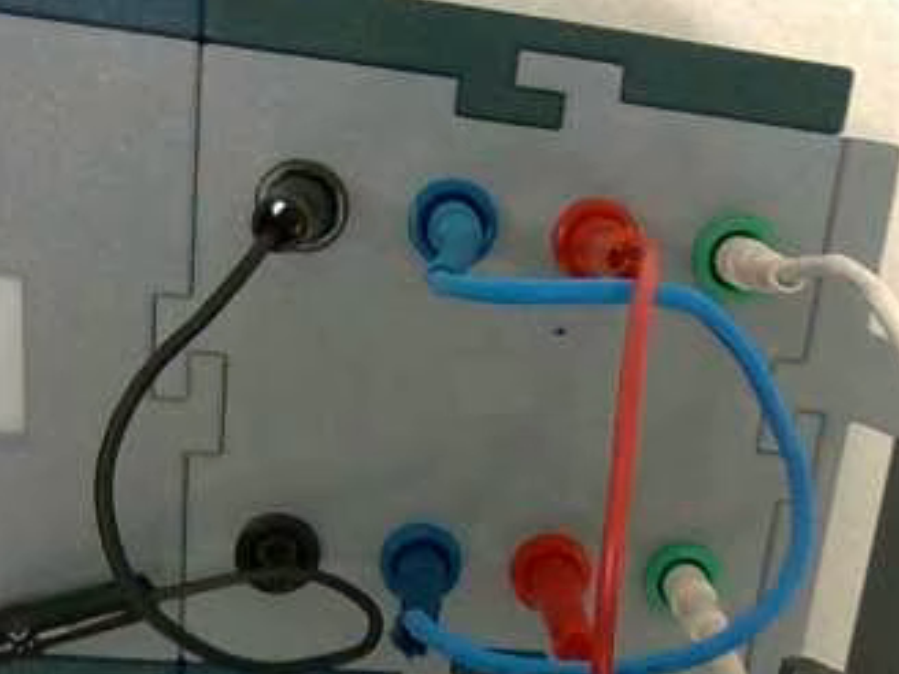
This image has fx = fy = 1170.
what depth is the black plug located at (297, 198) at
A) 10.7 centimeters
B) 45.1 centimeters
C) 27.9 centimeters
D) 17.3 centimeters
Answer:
D) 17.3 centimeters
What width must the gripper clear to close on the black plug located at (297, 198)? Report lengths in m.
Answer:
0.013 meters
